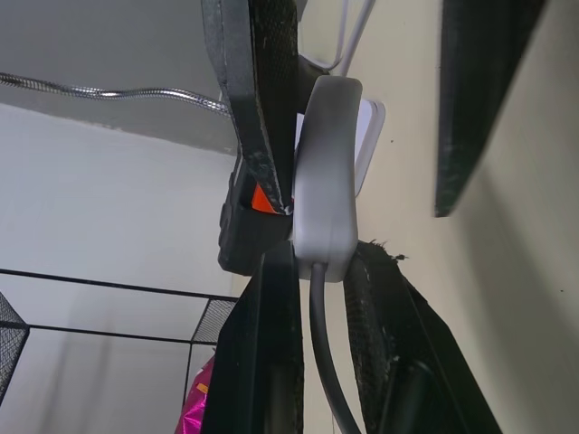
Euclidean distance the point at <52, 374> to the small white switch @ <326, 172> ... 63.9 cm
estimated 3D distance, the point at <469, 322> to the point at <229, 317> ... 11.3 cm
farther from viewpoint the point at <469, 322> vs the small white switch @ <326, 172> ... The point at <469, 322>
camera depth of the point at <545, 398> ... 11.0 cm
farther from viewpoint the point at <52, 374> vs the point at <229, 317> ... The point at <52, 374>
